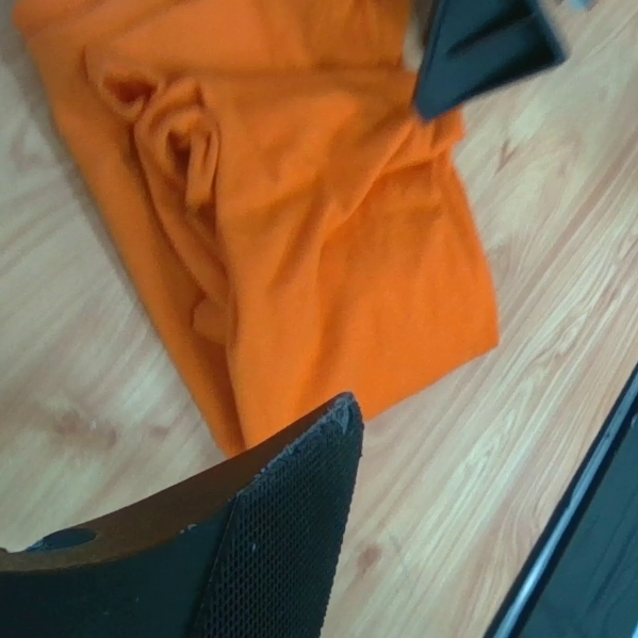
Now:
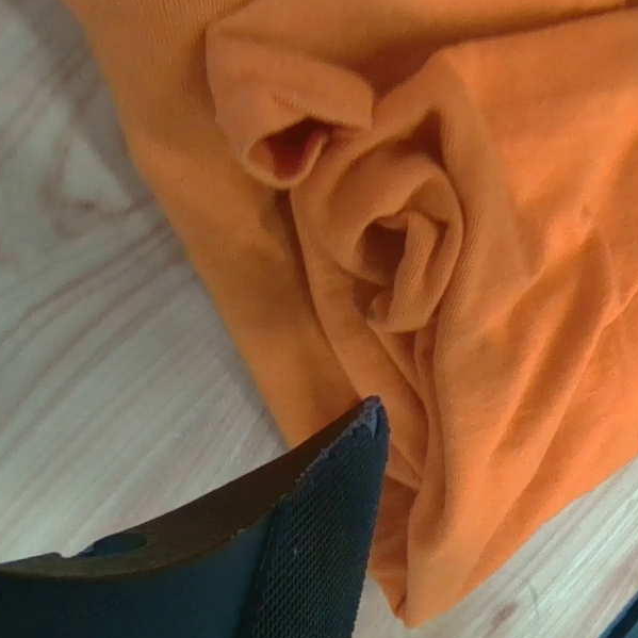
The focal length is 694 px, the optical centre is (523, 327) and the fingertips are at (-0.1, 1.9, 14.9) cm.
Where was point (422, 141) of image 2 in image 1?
[194, 100]
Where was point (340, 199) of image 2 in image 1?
[154, 125]
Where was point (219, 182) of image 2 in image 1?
[99, 133]
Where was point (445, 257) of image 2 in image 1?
[211, 153]
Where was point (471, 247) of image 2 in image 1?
[225, 150]
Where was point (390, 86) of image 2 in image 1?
[176, 78]
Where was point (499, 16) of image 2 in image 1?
[246, 70]
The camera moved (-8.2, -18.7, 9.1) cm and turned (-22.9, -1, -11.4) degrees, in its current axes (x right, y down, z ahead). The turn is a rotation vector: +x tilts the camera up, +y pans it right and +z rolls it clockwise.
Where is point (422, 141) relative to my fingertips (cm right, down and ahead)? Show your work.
Match in image 1: (194, 100)
Lens distortion: small
Without the rotation = (194, 100) rotated by (22.9, 1, 11.4) degrees = (216, -357)
Disparity in y = -357 - 141 = -498 px
Pixels from centre = -357 - 327 = -684 px
Depth = (focal length · move down - pixels from centre · move ahead) / disparity = (694 · (-18.7) - (-684) · 9.1) / (-498) = (-12977.8 - (-6224.4)) / (-498) = -6753.4 / (-498) = 13.6 cm
Right of the camera = (x - centre x) · depth / focal length = (422 - 523) · 13.6 / 694 = -2.0 cm
Down from the camera = (y - centre y) · depth / focal length = (141 - 327) · 13.6 / 694 = -3.6 cm
From the fingertips = (right, down, depth) - fingertips = (-2.0, -3.6, 13.6) - (-0.1, 1.9, 14.9) = (-1.9, -5.5, -1.3) cm
Would the fingertips close on that exact spot? no
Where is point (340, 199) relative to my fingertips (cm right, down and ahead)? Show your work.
Match in image 1: (154, 125)
Lens distortion: small
Without the rotation = (154, 125) rotated by (22.9, 1, 11.4) degrees = (166, -328)
Disparity in y = -328 - 199 = -527 px
Pixels from centre = -328 - 327 = -655 px
Depth = (focal length · move down - pixels from centre · move ahead) / disparity = (694 · (-18.7) - (-655) · 9.1) / (-527) = (-12977.8 - (-5960.5)) / (-527) = -7017.3 / (-527) = 13.3 cm
Right of the camera = (x - centre x) · depth / focal length = (340 - 523) · 13.3 / 694 = -3.5 cm
Down from the camera = (y - centre y) · depth / focal length = (199 - 327) · 13.3 / 694 = -2.5 cm
From the fingertips = (right, down, depth) - fingertips = (-3.5, -2.5, 13.3) - (-0.1, 1.9, 14.9) = (-3.4, -4.4, -1.6) cm
Would the fingertips close on that exact spot? no
